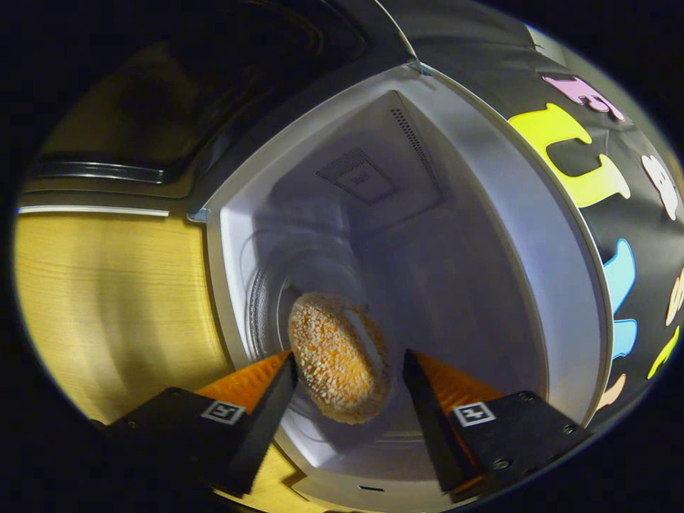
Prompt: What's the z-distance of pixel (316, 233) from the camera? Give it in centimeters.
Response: 23.8

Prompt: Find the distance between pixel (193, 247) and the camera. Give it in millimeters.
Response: 173

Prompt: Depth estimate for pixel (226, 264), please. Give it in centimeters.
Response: 14.9

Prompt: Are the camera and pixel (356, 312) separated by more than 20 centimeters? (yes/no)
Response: No

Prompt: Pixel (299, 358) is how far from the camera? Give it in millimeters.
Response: 114

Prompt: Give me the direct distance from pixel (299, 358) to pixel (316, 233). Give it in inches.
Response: 6.1

